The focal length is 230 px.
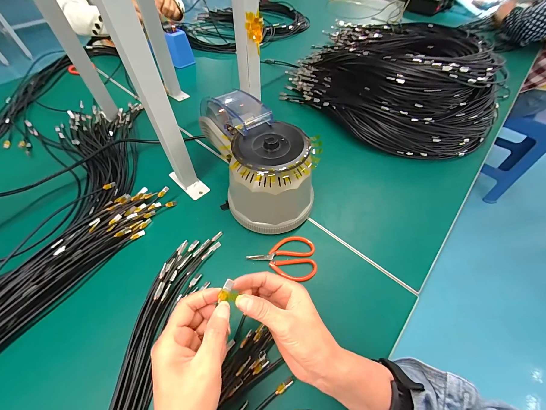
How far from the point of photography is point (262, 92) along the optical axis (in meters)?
0.719

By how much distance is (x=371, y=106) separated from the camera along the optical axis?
1.832 feet

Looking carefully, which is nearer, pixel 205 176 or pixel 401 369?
pixel 401 369

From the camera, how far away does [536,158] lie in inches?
47.60

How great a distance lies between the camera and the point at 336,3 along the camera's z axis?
49.58 inches

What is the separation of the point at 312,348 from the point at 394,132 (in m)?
0.500

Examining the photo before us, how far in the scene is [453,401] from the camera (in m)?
0.242

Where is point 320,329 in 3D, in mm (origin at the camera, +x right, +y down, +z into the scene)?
(47, 124, 230)

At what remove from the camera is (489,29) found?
3.467 ft

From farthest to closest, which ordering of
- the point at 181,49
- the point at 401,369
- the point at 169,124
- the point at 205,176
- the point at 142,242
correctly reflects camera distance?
the point at 181,49 > the point at 205,176 > the point at 142,242 > the point at 169,124 > the point at 401,369

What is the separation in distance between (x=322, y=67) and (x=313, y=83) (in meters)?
0.067

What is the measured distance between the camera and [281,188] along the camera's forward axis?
34.6 centimetres

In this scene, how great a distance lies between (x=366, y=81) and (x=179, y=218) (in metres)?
0.525

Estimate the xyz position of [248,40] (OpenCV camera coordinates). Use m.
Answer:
(-0.040, -0.274, 0.384)

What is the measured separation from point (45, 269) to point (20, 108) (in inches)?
22.73

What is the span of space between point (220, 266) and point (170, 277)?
79 millimetres

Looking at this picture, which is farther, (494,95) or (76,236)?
(494,95)

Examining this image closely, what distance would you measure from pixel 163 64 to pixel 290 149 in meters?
0.526

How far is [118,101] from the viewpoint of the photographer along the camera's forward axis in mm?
600

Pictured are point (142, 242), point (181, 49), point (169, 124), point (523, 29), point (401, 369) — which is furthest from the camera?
point (523, 29)

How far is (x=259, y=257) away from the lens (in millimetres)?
394

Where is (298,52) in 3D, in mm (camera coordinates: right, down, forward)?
(103, -608, 924)

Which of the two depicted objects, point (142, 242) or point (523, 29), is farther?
point (523, 29)
